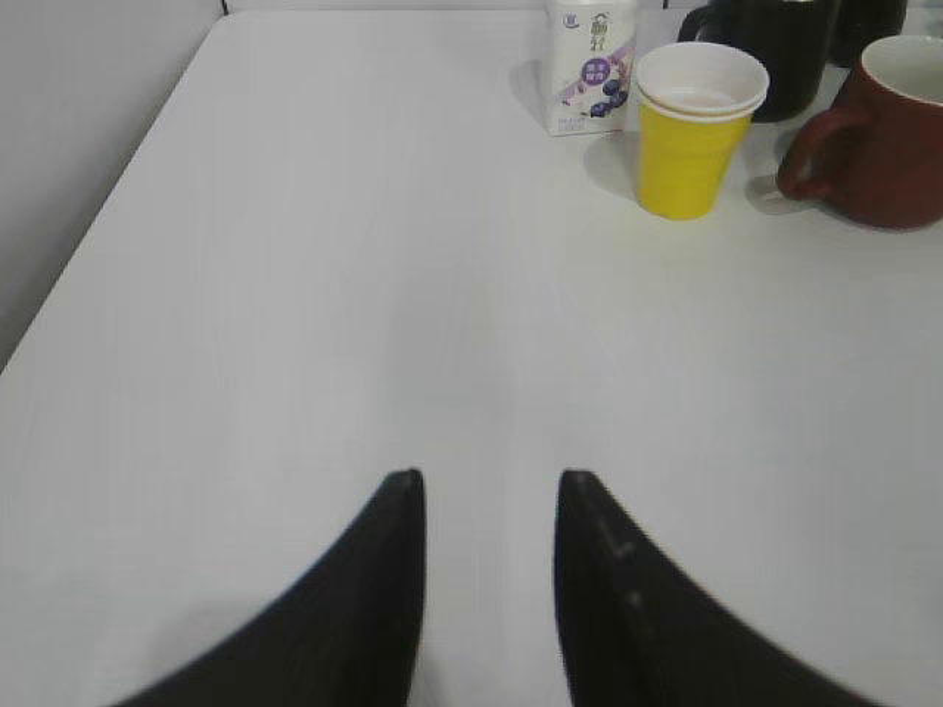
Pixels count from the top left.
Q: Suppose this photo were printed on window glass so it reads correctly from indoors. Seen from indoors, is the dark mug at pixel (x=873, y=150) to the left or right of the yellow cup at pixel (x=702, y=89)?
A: Right
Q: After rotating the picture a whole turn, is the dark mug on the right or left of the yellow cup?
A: Right
